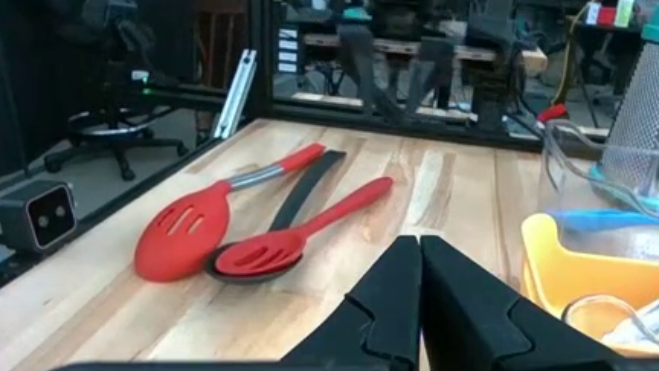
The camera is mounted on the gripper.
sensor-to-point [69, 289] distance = 40.0 cm
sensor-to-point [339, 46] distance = 44.2 cm
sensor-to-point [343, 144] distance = 73.6 cm
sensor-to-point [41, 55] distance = 274.4 cm
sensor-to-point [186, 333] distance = 35.7 cm
